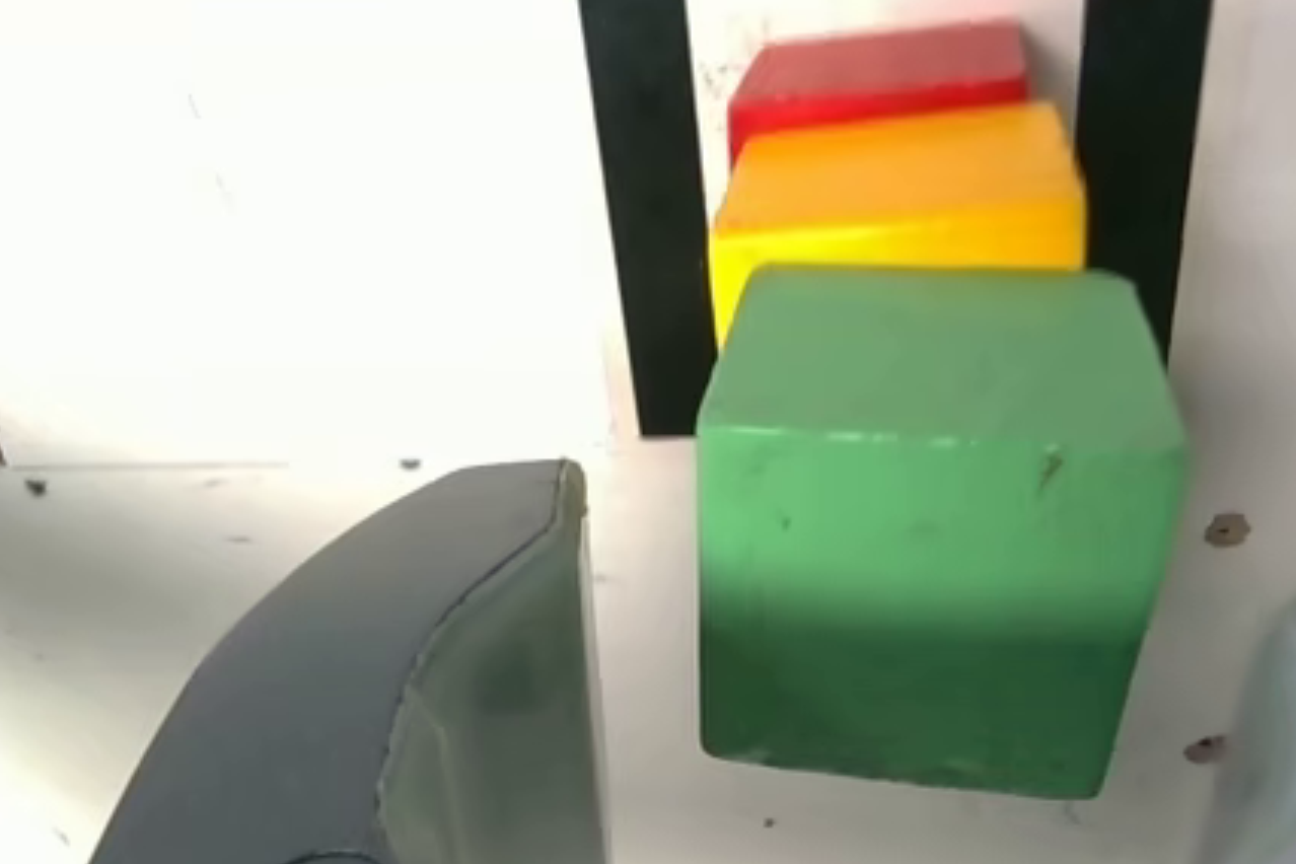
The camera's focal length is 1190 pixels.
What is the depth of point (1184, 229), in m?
0.196
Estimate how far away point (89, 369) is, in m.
0.268
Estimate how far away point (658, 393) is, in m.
0.237
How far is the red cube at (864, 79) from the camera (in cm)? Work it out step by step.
True span ≈ 4.3 cm
Opposite edges: (730, 107), (1019, 48)
Apparent span = √((1019 - 730)² + (107 - 48)²) = 295 px
Distance = focal length · true span / apparent span = 1190 · 4.3 / 295 = 17.3 cm
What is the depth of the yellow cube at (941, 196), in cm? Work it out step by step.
True span ≈ 4.2 cm
Opposite edges: (710, 247), (1076, 167)
Apparent span = √((1076 - 710)² + (247 - 167)²) = 375 px
Distance = focal length · true span / apparent span = 1190 · 4.2 / 375 = 13.3 cm
